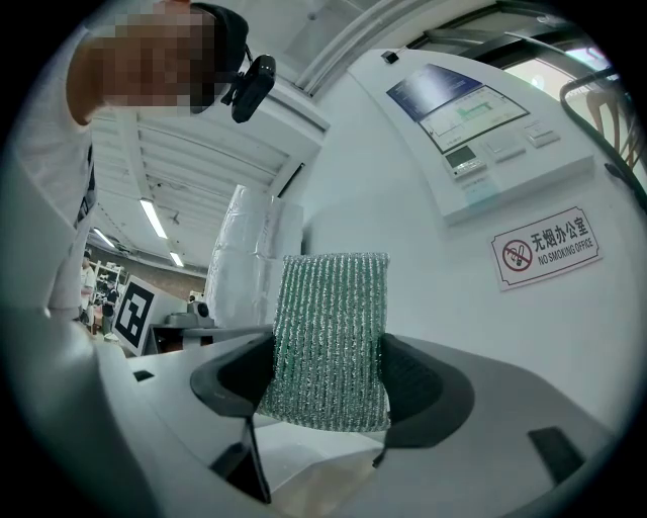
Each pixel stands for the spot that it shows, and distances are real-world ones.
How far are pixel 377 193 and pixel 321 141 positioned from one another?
96.1cm

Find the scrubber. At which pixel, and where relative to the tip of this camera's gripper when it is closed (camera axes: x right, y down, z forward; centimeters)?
[333,339], offset (1.1, -0.7, -2.6)

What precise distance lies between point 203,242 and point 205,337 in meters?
3.711

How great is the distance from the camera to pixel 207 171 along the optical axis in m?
1.377

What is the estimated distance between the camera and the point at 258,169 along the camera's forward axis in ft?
4.811

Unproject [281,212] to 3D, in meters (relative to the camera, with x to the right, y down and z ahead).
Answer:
(-0.212, -0.220, 0.700)

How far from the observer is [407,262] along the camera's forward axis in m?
0.374

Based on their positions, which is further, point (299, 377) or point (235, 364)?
point (299, 377)

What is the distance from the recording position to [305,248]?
81.9 centimetres

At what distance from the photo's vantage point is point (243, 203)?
59.8cm

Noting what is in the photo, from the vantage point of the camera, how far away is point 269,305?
21.07 inches

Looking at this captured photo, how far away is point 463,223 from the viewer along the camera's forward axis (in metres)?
0.278

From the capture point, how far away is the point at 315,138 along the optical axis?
1042mm

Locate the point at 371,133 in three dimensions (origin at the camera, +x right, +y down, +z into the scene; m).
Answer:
(0.229, -0.628, 0.618)

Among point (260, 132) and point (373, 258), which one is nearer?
point (373, 258)

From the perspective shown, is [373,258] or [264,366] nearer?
[264,366]

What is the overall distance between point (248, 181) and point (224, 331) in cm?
199.0

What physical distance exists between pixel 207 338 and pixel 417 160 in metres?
0.622
